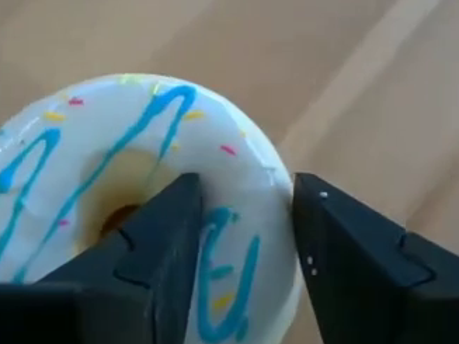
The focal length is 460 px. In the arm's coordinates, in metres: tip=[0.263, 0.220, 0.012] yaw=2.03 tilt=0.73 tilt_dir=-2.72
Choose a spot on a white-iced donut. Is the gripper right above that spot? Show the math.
White-iced donut: at (70, 204)
Where the gripper would land: (249, 197)
Offset right in the image ≈ -0.041 m
Offset up in the image ≈ -0.003 m
Image right, in the arm's axes = (cos(yaw), sin(yaw)) = (cos(2.03), sin(2.03)) = (-0.443, 0.896)
Image up, in the arm's axes = (-sin(yaw), cos(yaw)) = (-0.896, -0.443)
Move = offset right * image right + offset up * image up = -0.041 * (-0.443, 0.896) + (-0.003) * (-0.896, -0.443) = (0.021, -0.035) m
Target = tip + move = (0.263, 0.220) + (0.021, -0.035) = (0.284, 0.185) m
Distance to move = sqrt(0.021^2 + (-0.035)^2) = 0.041 m
Lined up (within 0.02 m)? 0.041 >= 0.02, so no
